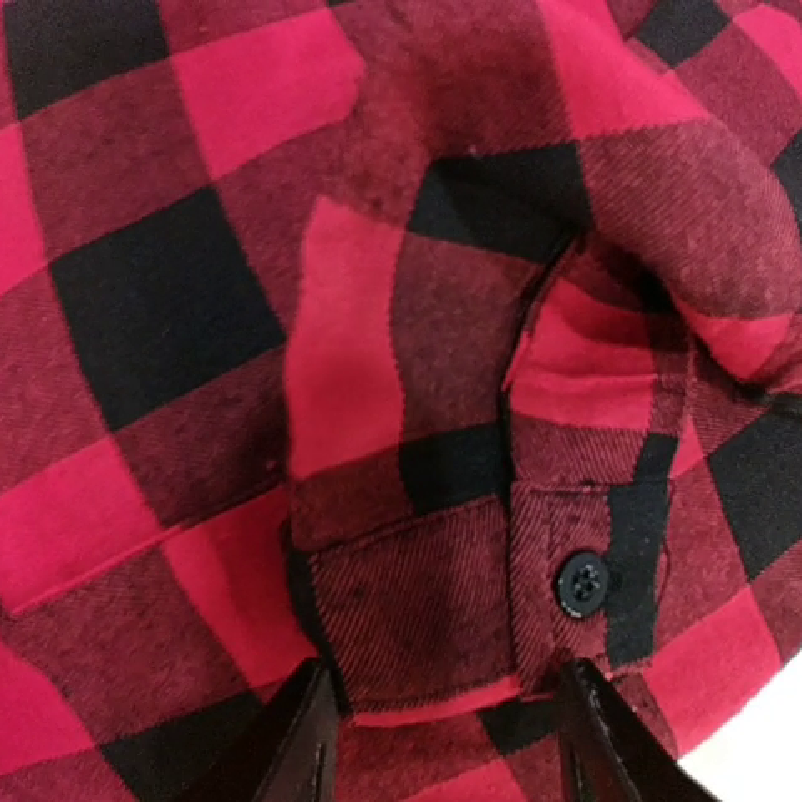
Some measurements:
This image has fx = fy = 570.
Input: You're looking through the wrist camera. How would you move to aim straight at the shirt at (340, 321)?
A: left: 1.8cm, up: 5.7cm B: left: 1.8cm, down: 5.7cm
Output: A
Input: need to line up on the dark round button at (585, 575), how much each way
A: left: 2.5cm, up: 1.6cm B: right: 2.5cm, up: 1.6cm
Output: B
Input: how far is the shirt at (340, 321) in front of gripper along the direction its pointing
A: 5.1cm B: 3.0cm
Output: B
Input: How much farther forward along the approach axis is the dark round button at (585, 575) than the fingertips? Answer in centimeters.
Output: 1.2cm.
